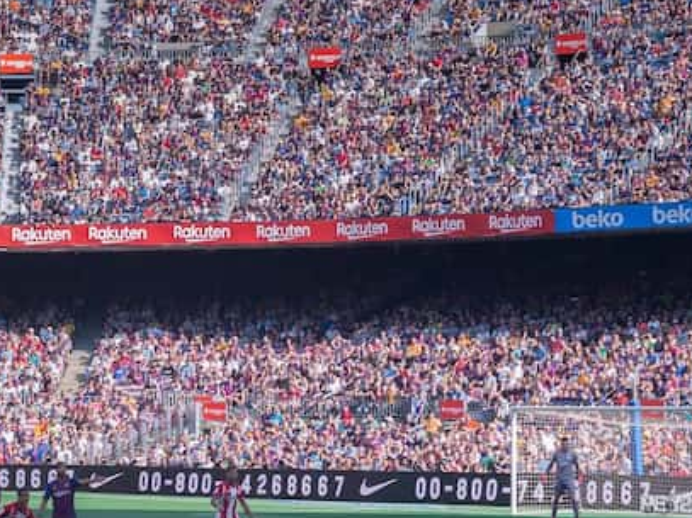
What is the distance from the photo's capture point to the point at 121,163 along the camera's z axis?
70.4 m

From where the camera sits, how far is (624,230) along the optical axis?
61261 mm

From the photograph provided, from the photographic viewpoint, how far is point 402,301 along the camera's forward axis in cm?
6874

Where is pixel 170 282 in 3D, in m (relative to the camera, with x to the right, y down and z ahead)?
(-6.13, 0.83, 72.07)

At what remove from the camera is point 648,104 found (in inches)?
2579

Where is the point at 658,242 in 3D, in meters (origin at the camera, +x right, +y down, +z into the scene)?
(9.86, -0.54, 65.13)

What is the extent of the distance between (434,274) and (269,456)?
953 cm

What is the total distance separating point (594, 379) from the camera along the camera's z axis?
2432 inches

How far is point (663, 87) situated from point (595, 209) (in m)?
6.32

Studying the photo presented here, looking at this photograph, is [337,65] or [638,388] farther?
[337,65]

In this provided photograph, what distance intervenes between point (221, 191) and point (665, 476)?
2165 cm

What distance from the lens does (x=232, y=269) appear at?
71.8 m

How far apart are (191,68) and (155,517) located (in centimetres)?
2398

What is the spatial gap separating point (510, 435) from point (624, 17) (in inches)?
694

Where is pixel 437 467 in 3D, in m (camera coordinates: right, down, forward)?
(2.70, 6.16, 60.89)

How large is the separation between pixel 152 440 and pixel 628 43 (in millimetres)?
20284

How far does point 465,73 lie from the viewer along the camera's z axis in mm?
69742

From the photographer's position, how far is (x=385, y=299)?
227 ft

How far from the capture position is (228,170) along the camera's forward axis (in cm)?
6993

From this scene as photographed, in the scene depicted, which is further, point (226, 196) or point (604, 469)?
point (226, 196)
